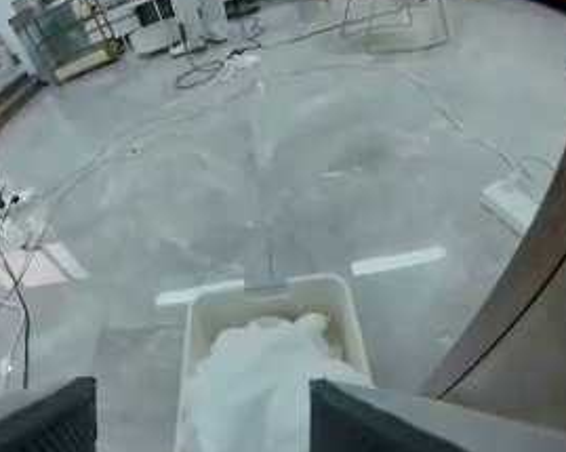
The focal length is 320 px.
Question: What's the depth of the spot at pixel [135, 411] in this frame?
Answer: around 50.7 cm

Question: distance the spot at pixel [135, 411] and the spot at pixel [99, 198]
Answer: around 76.2 cm

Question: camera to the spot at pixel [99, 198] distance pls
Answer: around 98.4 cm

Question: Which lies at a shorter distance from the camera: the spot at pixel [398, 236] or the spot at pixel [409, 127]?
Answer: the spot at pixel [398, 236]

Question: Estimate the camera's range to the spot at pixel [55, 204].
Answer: around 100.6 cm

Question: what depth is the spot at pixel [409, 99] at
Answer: around 113.1 cm

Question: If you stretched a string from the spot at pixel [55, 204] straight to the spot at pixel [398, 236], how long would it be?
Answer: around 116.5 cm

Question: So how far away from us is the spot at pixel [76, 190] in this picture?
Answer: around 105.1 cm

